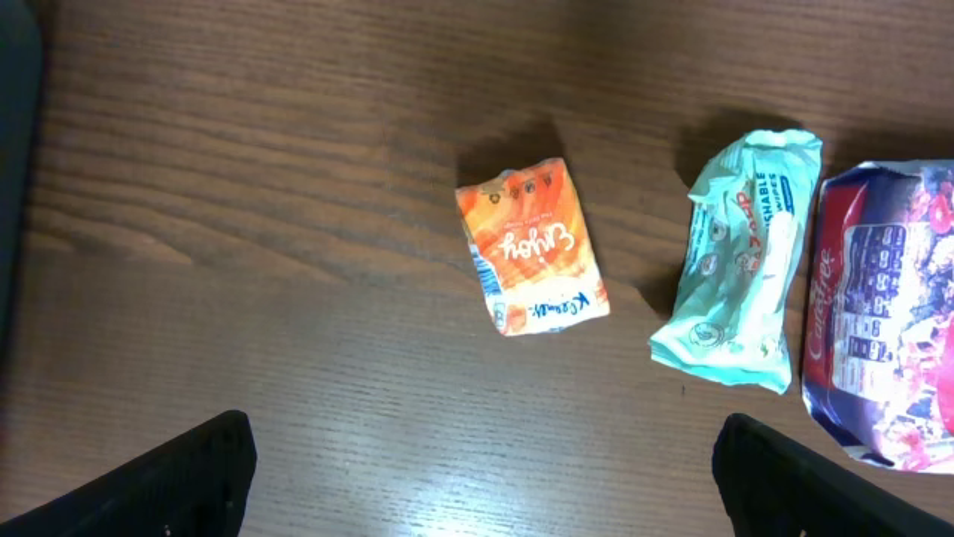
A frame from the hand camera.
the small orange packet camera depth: 20.7 cm.
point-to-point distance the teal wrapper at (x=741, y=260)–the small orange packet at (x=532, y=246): 9.0 cm.
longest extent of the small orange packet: 7.3 cm.
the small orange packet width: 5.1 cm.
